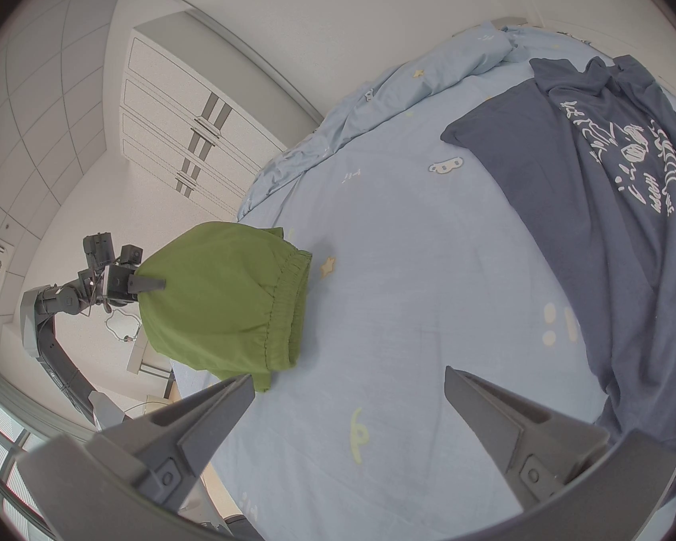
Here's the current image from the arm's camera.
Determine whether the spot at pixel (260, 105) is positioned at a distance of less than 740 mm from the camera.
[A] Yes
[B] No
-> [B]
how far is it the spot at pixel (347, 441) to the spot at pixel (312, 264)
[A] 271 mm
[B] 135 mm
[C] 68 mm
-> [A]
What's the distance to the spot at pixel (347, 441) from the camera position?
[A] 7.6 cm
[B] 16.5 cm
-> [B]
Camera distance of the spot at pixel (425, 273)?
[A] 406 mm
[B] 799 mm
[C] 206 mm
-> [C]
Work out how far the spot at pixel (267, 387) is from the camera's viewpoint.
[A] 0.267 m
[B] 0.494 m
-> [A]
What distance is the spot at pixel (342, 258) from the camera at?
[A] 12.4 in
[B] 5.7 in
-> [A]
